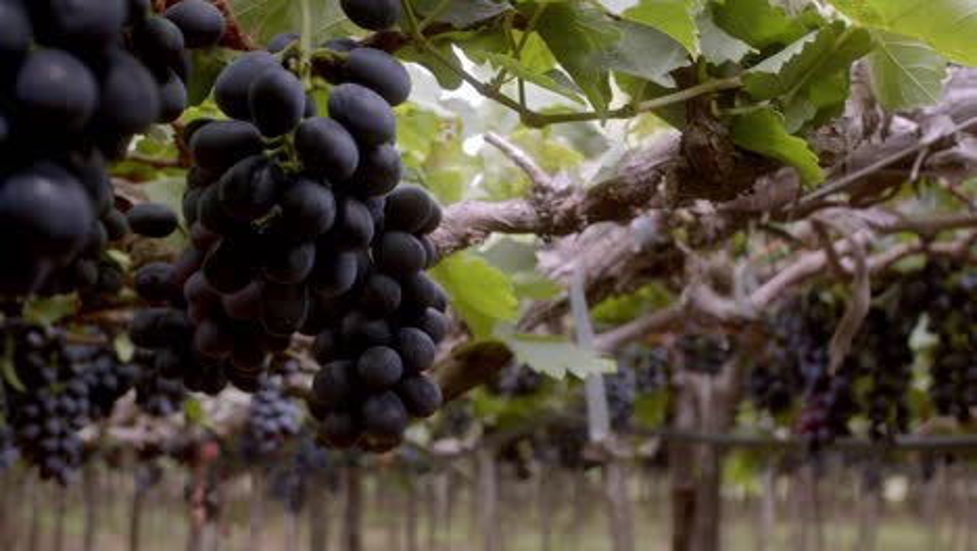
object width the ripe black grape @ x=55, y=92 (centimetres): 2.2
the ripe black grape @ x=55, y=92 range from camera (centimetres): 42.4
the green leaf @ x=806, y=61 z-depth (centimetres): 64.6
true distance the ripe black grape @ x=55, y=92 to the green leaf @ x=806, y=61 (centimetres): 32.5
